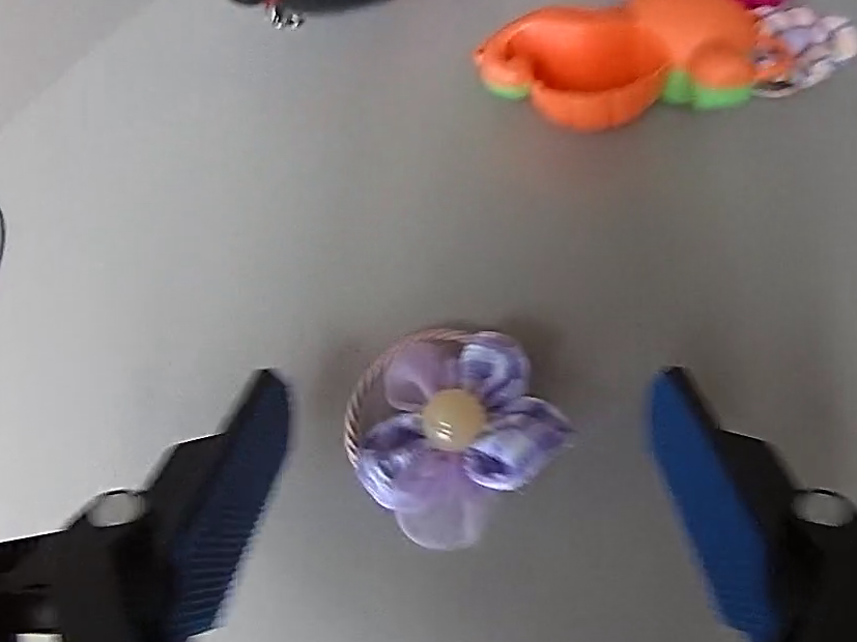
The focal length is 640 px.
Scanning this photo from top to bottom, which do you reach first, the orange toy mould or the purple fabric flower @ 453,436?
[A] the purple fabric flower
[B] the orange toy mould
B
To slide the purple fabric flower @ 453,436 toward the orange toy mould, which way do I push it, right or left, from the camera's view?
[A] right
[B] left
A
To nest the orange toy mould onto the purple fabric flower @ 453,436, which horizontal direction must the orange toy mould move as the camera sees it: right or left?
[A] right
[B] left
B
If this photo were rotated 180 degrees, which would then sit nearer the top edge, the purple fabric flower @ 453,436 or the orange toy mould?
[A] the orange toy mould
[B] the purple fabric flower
B
